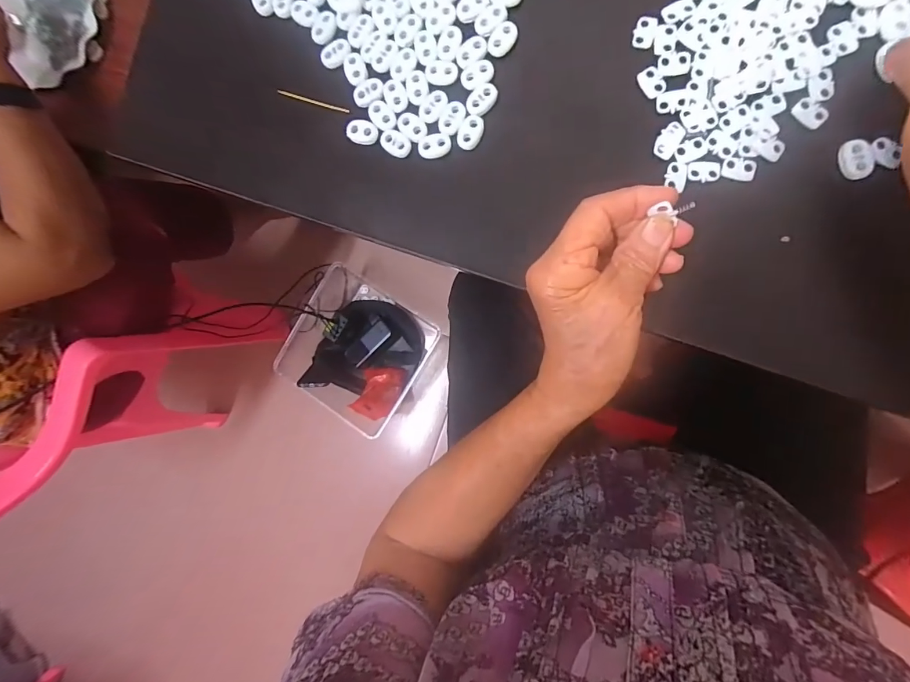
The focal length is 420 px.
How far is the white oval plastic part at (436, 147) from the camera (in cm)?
28.7
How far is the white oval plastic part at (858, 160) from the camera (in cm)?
24.6
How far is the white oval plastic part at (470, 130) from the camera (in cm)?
28.3
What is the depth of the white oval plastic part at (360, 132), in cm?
29.5
